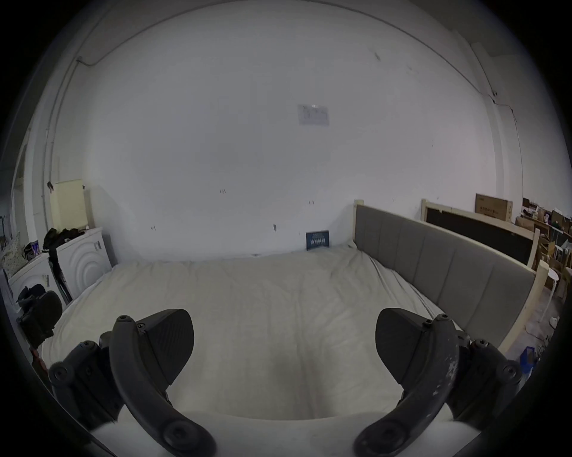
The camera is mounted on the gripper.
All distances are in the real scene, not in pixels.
Quick check: how far is point column 418, row 174 from point column 247, row 239?
about 1670 millimeters
Pick the nearer of point column 146, row 294 and point column 322, row 181.
point column 146, row 294
does point column 260, row 171 exceed 500 millimeters in distance from the camera
(yes/no)
yes
Is point column 418, row 174 in excess of 630 millimeters from the lens? (yes/no)
yes
Estimate the distance that separates point column 260, row 171 and point column 251, row 117.
about 396 millimeters
Please tell me the depth of point column 247, row 239 as seen from the camera.
about 1197 millimeters
